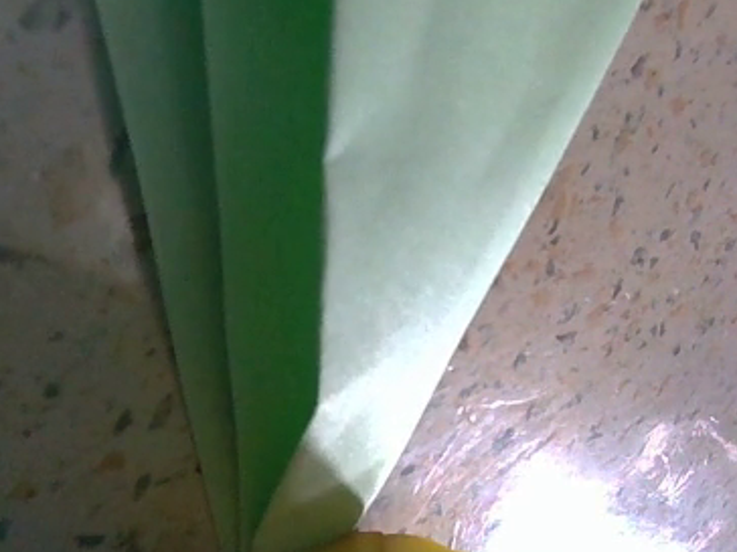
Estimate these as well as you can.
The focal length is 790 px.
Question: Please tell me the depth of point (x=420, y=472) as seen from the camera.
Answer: 9.3cm.

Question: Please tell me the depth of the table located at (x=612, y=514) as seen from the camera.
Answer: 13.8cm.

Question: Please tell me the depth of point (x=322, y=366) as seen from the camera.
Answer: 7.2cm.

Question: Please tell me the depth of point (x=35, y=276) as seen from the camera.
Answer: 5.3cm.

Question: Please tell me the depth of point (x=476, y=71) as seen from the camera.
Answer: 6.8cm.

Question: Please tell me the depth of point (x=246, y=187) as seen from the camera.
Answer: 5.9cm.

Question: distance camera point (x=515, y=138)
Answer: 7.5cm.

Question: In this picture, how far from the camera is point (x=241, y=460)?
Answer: 7.1cm.

